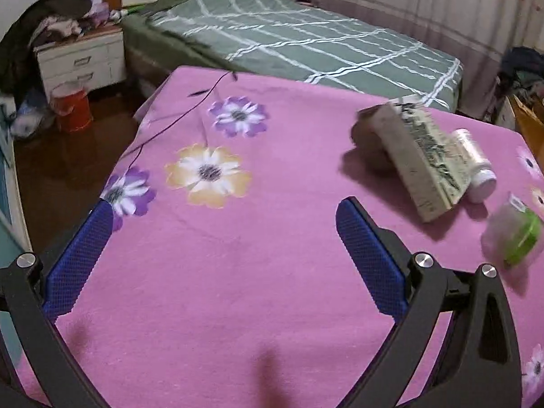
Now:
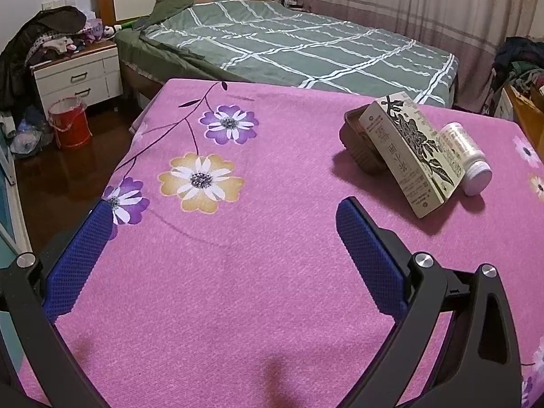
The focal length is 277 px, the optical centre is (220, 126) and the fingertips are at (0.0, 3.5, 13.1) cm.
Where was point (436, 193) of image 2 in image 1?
[444, 198]
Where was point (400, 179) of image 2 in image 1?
[409, 182]
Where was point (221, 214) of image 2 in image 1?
[229, 209]
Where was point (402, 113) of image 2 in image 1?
[414, 116]
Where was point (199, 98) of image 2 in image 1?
[208, 88]
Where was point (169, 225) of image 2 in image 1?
[176, 219]
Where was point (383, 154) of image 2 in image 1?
[393, 156]
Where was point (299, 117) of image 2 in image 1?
[309, 113]
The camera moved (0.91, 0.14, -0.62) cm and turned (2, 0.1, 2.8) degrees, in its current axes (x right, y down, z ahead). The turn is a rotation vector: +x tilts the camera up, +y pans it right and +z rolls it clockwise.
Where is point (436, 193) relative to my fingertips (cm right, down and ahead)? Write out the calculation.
Same point in image 1: (444, 198)
Lens distortion: too large to triangulate
Depth by eye ~ 17.5 cm
Right of the camera ~ 18.1 cm
Down from the camera ~ 5.6 cm
Offset = (right, down, depth) - fingertips = (18.1, 5.6, 17.5) - (0.0, 3.5, 13.1) = (18.1, 2.1, 4.4) cm
If I closed now, would that point be between the fingertips? no
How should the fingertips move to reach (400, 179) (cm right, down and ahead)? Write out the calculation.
Same point in image 1: (409, 182)
Lens distortion: too large to triangulate
Depth by eye ~ 20.4 cm
Right of the camera ~ 15.9 cm
Down from the camera ~ 4.7 cm
Offset = (right, down, depth) - fingertips = (15.9, 4.7, 20.4) - (0.0, 3.5, 13.1) = (15.9, 1.2, 7.3) cm
If I closed now, would that point be between the fingertips? no
